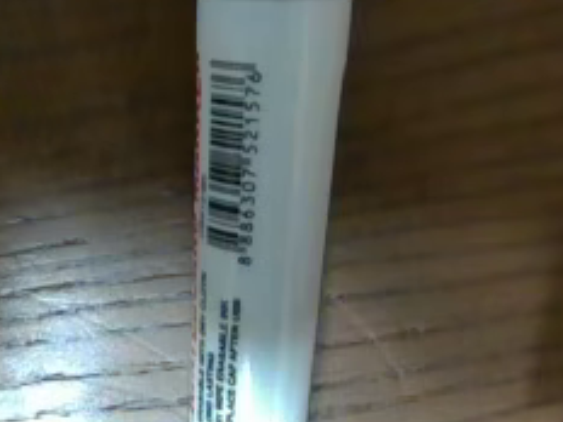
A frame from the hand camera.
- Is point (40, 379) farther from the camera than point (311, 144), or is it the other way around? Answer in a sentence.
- For point (40, 379) versus point (311, 144), the deeper object is point (40, 379).
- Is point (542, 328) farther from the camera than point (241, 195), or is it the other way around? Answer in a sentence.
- For point (542, 328) versus point (241, 195), the deeper object is point (542, 328).
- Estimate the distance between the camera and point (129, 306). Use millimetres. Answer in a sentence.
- Relative to the camera, point (129, 306) sits at a depth of 103 mm.
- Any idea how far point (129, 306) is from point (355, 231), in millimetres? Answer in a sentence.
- The Euclidean distance from point (129, 306) to point (355, 231) measures 31 mm.
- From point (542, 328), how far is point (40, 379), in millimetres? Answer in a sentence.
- Point (542, 328) and point (40, 379) sit about 67 mm from each other.
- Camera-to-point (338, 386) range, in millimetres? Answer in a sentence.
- The scene depth at point (338, 386) is 109 mm.
